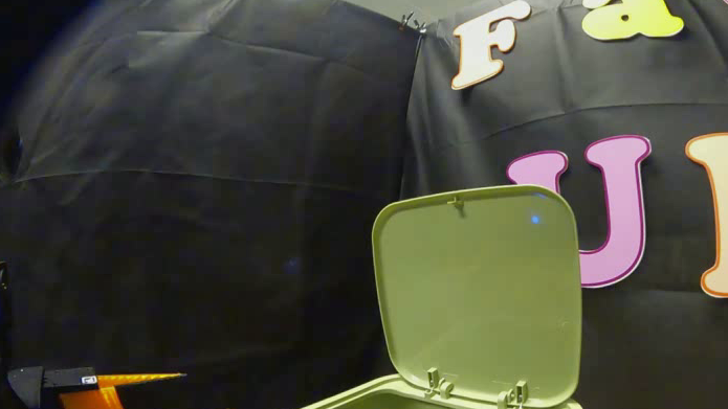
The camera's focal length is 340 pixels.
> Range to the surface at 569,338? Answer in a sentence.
It's about 8.1 inches away.
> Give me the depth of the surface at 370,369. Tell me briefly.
Approximately 33.7 inches.
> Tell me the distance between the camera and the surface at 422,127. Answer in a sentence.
I'd estimate 40.3 inches.
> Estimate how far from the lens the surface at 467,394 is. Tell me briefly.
Approximately 10.3 inches.
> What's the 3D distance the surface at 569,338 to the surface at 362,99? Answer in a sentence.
They're about 37.0 inches apart.
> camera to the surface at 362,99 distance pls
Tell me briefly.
39.1 inches from the camera.
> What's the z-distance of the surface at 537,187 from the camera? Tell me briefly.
9.1 inches or so.
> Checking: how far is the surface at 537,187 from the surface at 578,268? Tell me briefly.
About 3.1 inches apart.
